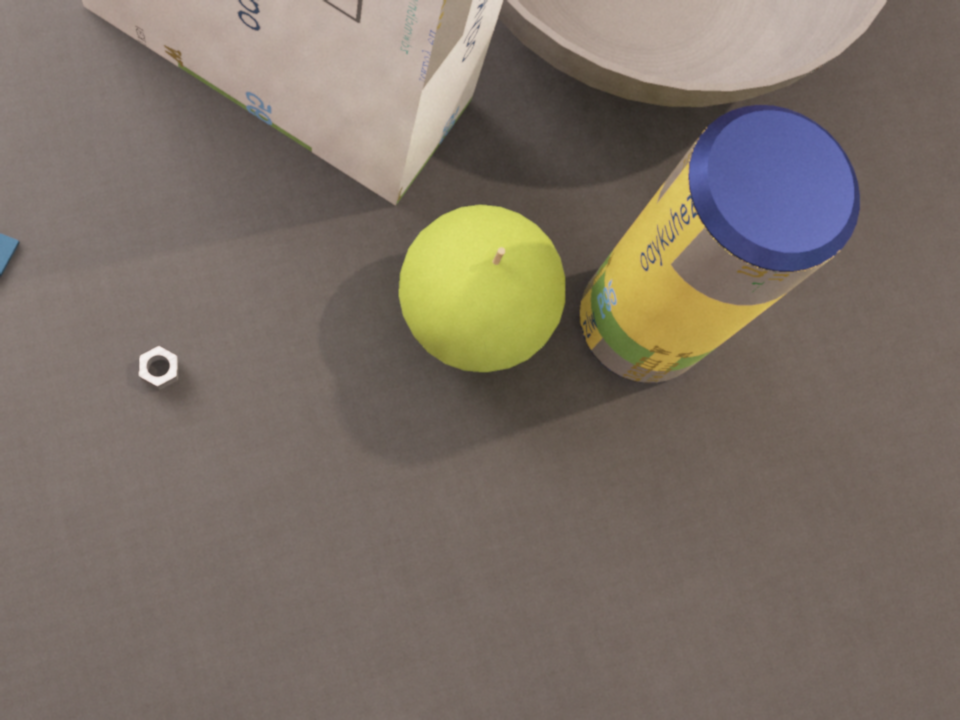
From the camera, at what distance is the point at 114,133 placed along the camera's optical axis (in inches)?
16.97

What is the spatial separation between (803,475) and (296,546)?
201 mm

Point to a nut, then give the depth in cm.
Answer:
(153, 357), 40.5 cm

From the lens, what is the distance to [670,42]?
0.481 m

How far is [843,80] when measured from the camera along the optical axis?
1.626 feet

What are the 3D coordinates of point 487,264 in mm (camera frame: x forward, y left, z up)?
(381, -3, 33)

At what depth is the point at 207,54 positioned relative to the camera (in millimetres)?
419

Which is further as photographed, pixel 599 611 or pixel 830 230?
pixel 599 611

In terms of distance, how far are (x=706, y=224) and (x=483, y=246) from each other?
0.304 feet

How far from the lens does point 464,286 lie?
0.379 metres

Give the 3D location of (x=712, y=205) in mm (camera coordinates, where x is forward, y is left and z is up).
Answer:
(314, -66, 44)

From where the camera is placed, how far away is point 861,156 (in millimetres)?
486

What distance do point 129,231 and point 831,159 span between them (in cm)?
25.7

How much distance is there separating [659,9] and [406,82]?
17.6 cm

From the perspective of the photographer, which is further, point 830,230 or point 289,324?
point 289,324

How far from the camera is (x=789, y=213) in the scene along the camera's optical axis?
1.039 ft

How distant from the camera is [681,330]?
374mm
